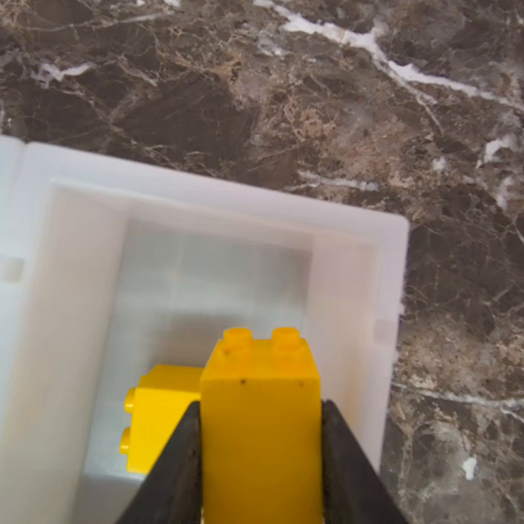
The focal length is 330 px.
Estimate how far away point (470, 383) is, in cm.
18.7
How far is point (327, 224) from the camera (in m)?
0.103
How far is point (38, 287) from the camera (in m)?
0.096
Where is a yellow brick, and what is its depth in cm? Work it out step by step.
Location: (261, 383)
Edge pixels: (201, 426), (320, 425)
Apparent span = √((320 − 201)² + (426 − 425)²) = 119 px
Physical span ≈ 3.1 cm
Distance from the camera = focal length × physical span ÷ apparent span = 330 × 3.1 ÷ 119 = 8.6 cm
